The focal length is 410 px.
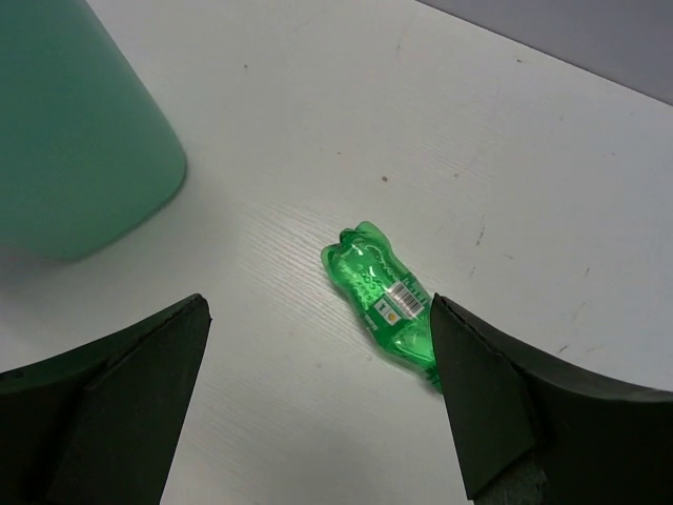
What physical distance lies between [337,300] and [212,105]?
0.256m

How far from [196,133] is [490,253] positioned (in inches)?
13.10

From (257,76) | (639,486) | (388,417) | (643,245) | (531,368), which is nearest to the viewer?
(639,486)

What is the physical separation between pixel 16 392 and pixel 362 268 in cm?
29.6

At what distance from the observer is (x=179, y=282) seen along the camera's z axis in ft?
1.336

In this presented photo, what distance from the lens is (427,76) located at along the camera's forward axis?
1.473ft

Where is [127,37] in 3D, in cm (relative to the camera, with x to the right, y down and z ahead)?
(-24.6, -26.0, 47.9)

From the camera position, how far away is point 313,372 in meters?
0.382

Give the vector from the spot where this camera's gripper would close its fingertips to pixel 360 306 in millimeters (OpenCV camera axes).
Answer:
(26, 24, 200)

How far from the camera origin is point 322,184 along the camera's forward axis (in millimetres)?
425

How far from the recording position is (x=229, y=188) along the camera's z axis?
428 millimetres

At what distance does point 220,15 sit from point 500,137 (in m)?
0.351

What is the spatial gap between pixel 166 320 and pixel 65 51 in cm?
21.5

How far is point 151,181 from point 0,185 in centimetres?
12.4

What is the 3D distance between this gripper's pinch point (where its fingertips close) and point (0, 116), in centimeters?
22.4

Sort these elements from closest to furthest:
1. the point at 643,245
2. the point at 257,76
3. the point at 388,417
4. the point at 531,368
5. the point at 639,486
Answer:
the point at 639,486, the point at 531,368, the point at 388,417, the point at 643,245, the point at 257,76

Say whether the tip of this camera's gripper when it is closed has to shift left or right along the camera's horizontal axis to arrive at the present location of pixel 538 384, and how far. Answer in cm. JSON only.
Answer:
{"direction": "right", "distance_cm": 4.2}

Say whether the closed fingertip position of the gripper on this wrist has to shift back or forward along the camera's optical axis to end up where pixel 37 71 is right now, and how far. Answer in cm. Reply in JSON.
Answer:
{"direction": "forward", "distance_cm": 7.9}

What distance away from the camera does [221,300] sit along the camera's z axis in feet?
1.316

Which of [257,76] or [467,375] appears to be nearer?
[467,375]

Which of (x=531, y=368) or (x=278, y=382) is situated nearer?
(x=531, y=368)

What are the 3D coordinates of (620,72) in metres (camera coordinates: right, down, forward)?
(0.296, -0.195, 0.425)

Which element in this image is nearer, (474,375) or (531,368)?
(531,368)

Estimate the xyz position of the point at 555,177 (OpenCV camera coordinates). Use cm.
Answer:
(22.3, -8.3, 41.6)

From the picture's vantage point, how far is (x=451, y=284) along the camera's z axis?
1.297ft

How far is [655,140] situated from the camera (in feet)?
1.378

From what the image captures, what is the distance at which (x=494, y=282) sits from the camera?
394 mm
